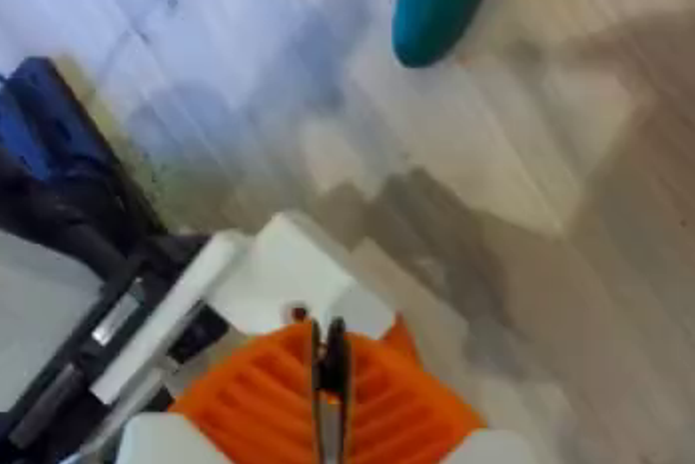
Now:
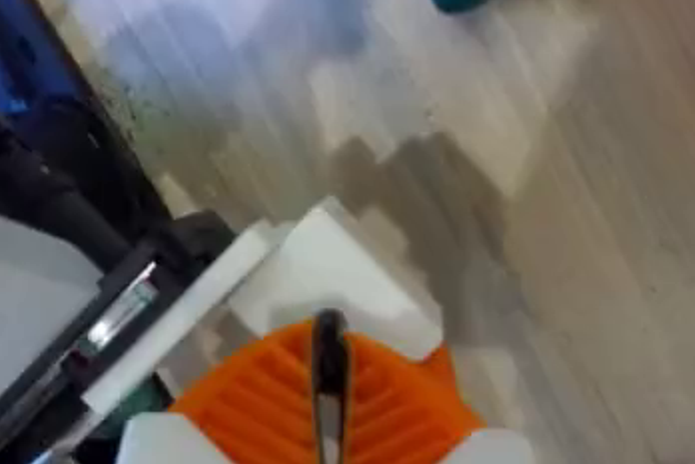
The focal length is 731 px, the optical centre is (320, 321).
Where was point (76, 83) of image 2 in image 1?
[105, 154]
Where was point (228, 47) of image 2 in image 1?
[230, 112]
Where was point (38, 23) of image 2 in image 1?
[72, 106]
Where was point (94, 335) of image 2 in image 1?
[97, 335]
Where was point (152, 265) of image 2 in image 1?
[144, 272]
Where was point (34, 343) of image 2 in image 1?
[51, 347]
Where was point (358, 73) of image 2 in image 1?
[342, 126]
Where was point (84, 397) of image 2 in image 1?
[94, 393]
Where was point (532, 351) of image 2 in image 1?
[520, 365]
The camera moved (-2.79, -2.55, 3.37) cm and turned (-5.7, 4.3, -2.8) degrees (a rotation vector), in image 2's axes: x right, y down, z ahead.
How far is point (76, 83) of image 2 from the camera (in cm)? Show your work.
In image 1: (105, 154)
Lens distortion: small
Without the rotation = (105, 154) rotated by (5.7, -4.3, 2.8) degrees = (47, 58)
Disparity in x = 47 - 76 = -29 px
Pixels from centre = 47 - 320 = -273 px
Depth = (focal length * move right - pixels from centre * move ahead) / disparity = (731 * (-2.79) - (-273) * 3.37) / (-29) = (-2039.49 - (-920.01)) / (-29) = -1119.48 / (-29) = 38.6 cm
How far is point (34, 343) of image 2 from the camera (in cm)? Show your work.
In image 1: (51, 347)
Lens distortion: small
Without the rotation = (51, 347) rotated by (5.7, -4.3, 2.8) degrees = (-13, 259)
Disparity in y = 259 - 343 = -84 px
Pixels from centre = 259 - 321 = -62 px
Depth = (focal length * move down - pixels from centre * move ahead) / disparity = (731 * (-2.55) - (-62) * 3.37) / (-84) = (-1864.05 - (-208.94)) / (-84) = -1655.11 / (-84) = 19.7 cm
